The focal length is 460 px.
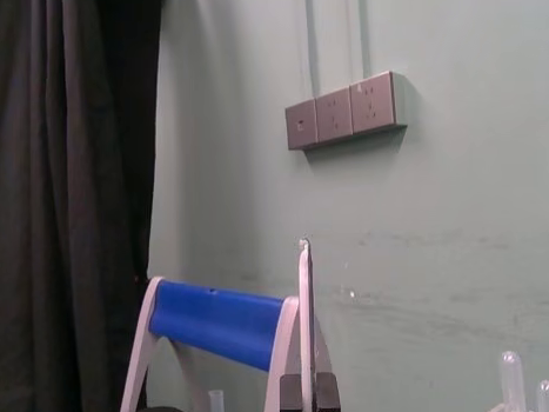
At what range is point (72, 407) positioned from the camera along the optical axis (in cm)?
101.6

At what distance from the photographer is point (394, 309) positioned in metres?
0.80

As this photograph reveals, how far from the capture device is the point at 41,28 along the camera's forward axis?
1.08m

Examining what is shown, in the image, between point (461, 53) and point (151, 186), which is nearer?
point (461, 53)

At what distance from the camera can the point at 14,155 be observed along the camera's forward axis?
1120 mm

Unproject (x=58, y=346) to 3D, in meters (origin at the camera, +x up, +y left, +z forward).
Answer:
(-0.312, 0.479, 1.015)

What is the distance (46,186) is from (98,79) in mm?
270

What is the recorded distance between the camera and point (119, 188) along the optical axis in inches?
40.12

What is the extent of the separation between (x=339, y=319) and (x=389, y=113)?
0.41 m

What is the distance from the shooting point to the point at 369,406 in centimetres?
84.2

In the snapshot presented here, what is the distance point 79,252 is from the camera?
3.126 ft

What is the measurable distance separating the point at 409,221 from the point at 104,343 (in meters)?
0.65

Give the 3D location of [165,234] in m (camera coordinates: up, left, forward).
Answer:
(-0.092, 0.347, 1.476)

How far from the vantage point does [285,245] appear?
40.21 inches

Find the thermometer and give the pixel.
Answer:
(302, 320)

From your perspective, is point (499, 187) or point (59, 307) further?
point (59, 307)

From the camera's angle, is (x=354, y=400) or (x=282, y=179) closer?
(x=354, y=400)

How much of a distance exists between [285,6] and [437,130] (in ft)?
1.54
